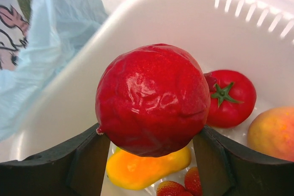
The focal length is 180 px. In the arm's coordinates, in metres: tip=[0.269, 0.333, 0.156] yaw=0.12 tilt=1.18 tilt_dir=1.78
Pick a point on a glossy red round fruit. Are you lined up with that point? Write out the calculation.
Glossy red round fruit: at (151, 97)
Spot straight below the gripper: (151, 123)
Error right in the image ≈ 0.013 m
Error up in the image ≈ 0.004 m
Image right, in the arm's axes = (cos(yaw), sin(yaw)) = (cos(0.12), sin(0.12)) = (0.993, 0.120)
Image up, in the arm's axes = (-sin(yaw), cos(yaw)) = (-0.120, 0.993)
Move = error right * image right + error up * image up = 0.013 * (0.993, 0.120) + 0.004 * (-0.120, 0.993) = (0.012, 0.006) m
Target = tip + move = (0.269, 0.333) + (0.012, 0.006) = (0.281, 0.339) m
Distance to move = sqrt(0.012^2 + 0.006^2) = 0.013 m
Lined up (within 0.02 m)? 0.013 < 0.02, so yes
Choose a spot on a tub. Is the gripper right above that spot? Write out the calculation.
Tub: at (273, 46)
Spot straight below the gripper: (151, 123)
Error right in the image ≈ 0.120 m
Error up in the image ≈ 0.082 m
Image right, in the arm's axes = (cos(yaw), sin(yaw)) = (cos(0.12), sin(0.12)) = (0.993, 0.120)
Image up, in the arm's axes = (-sin(yaw), cos(yaw)) = (-0.120, 0.993)
Move = error right * image right + error up * image up = 0.120 * (0.993, 0.120) + 0.082 * (-0.120, 0.993) = (0.109, 0.096) m
Target = tip + move = (0.269, 0.333) + (0.109, 0.096) = (0.378, 0.429) m
Distance to move = sqrt(0.109^2 + 0.096^2) = 0.145 m
Lined up (within 0.02 m)? 0.145 >= 0.02, so no
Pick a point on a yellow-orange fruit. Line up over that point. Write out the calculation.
Yellow-orange fruit: at (147, 169)
Spot straight below the gripper: (151, 123)
Error right in the image ≈ -0.028 m
Error up in the image ≈ -0.041 m
Image right, in the arm's axes = (cos(yaw), sin(yaw)) = (cos(0.12), sin(0.12)) = (0.993, 0.120)
Image up, in the arm's axes = (-sin(yaw), cos(yaw)) = (-0.120, 0.993)
Move = error right * image right + error up * image up = -0.028 * (0.993, 0.120) + (-0.041) * (-0.120, 0.993) = (-0.023, -0.044) m
Target = tip + move = (0.269, 0.333) + (-0.023, -0.044) = (0.246, 0.289) m
Distance to move = sqrt((-0.023)^2 + (-0.044)^2) = 0.050 m
Lined up before moving (within 0.02 m)? 0.050 >= 0.02, so no
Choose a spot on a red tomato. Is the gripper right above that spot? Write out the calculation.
Red tomato: at (233, 98)
Spot straight below the gripper: (151, 123)
Error right in the image ≈ 0.084 m
Error up in the image ≈ 0.043 m
Image right, in the arm's axes = (cos(yaw), sin(yaw)) = (cos(0.12), sin(0.12)) = (0.993, 0.120)
Image up, in the arm's axes = (-sin(yaw), cos(yaw)) = (-0.120, 0.993)
Move = error right * image right + error up * image up = 0.084 * (0.993, 0.120) + 0.043 * (-0.120, 0.993) = (0.078, 0.053) m
Target = tip + move = (0.269, 0.333) + (0.078, 0.053) = (0.347, 0.386) m
Distance to move = sqrt(0.078^2 + 0.053^2) = 0.094 m
Lined up (within 0.02 m)? 0.094 >= 0.02, so no
